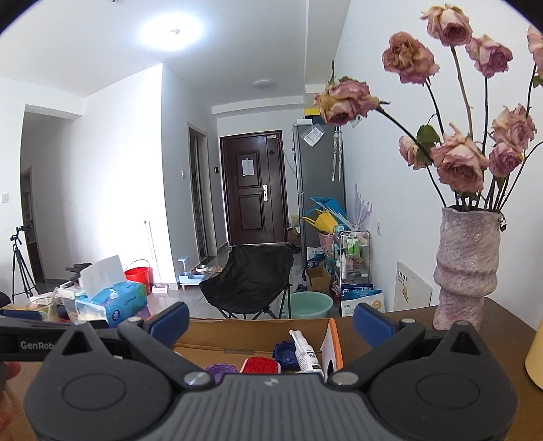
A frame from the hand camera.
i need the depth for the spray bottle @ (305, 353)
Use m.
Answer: 0.35 meters
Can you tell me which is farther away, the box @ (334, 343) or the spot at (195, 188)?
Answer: the spot at (195, 188)
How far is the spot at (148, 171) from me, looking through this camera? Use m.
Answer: 2.46 meters
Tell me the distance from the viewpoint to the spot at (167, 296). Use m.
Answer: 2.60 meters
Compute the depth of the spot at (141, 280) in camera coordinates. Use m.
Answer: 2.56 meters
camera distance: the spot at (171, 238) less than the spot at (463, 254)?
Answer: no
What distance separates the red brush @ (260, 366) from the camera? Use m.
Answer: 0.32 meters
